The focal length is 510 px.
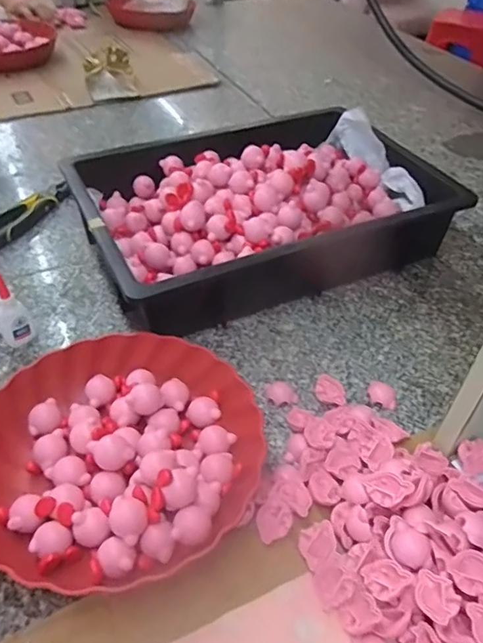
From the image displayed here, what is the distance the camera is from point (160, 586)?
377 mm

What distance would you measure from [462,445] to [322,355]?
17.5 centimetres

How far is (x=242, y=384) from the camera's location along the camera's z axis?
1.530 ft

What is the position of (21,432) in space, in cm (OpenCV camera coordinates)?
(-19.5, 9.9, 45.6)

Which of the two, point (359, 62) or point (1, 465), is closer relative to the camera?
point (1, 465)

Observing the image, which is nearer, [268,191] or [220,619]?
[220,619]

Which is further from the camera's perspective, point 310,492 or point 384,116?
point 384,116

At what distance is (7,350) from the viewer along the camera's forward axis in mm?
559

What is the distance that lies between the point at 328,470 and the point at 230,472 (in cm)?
8.5

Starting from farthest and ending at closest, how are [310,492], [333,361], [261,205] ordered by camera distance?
[261,205] → [333,361] → [310,492]

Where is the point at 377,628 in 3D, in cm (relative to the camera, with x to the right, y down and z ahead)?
(9.5, 21.4, 34.8)

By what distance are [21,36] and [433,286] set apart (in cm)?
106.6

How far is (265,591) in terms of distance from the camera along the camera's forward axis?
1.239ft

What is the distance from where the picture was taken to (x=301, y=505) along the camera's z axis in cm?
41.6

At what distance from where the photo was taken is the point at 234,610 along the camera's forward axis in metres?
0.368

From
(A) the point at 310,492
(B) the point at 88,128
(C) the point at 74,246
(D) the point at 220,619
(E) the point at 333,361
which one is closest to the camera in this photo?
(D) the point at 220,619

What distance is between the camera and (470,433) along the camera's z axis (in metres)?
0.431

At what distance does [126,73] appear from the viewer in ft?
3.526

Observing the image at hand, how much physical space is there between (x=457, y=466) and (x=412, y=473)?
0.061 m

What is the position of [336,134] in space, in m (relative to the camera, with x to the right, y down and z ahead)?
(0.142, -0.280, 0.780)

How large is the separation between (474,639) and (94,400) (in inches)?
14.04

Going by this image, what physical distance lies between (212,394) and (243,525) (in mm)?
130

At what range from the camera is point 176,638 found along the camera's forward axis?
352 mm
